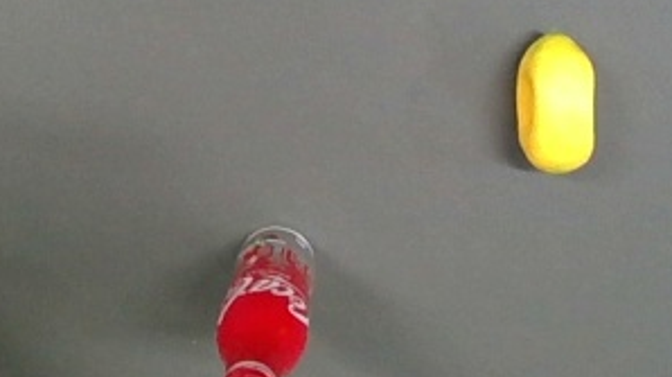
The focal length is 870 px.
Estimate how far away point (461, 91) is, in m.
0.56
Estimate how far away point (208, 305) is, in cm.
60.6
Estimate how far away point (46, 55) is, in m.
0.57
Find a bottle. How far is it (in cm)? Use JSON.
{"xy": [264, 305], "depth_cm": 48.7}
